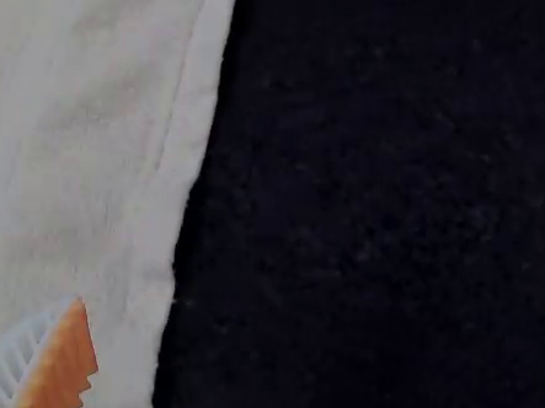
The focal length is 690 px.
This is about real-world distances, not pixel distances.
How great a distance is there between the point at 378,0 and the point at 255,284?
0.099 metres

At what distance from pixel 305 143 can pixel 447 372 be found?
0.078 meters

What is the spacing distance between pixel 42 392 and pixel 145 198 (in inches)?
4.23

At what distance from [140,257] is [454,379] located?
0.314 feet

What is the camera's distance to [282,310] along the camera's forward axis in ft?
0.606

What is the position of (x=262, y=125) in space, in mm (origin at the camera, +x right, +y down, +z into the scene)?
(-3, -23, 205)

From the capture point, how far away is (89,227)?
20.5cm

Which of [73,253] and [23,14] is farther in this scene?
[23,14]

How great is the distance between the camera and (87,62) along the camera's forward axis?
0.226 m

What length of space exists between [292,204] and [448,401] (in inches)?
2.78

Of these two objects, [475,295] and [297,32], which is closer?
[475,295]

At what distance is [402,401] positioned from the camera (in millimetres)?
169

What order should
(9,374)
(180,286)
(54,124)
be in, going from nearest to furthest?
1. (9,374)
2. (180,286)
3. (54,124)

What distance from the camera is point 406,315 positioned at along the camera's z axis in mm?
177

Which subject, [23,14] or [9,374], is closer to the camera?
[9,374]

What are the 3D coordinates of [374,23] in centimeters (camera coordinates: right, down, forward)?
(3.2, -5.7, 20.8)

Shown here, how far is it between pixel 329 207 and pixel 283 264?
0.068ft

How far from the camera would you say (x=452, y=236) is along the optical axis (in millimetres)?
181

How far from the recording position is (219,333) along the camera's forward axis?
186mm

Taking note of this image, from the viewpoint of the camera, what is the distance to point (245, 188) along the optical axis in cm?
19.9

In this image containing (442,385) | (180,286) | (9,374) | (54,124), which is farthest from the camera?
(54,124)

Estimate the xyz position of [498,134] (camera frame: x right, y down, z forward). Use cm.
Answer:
(6.5, -2.0, 18.7)

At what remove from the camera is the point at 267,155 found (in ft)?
0.659
